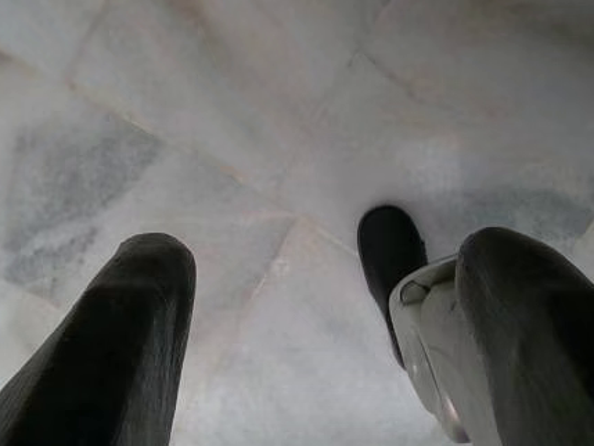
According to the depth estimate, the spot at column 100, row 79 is 65.9 centimetres from the camera.
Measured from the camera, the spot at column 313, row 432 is 67.3 centimetres away.
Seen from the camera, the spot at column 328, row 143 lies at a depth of 64.1 centimetres.
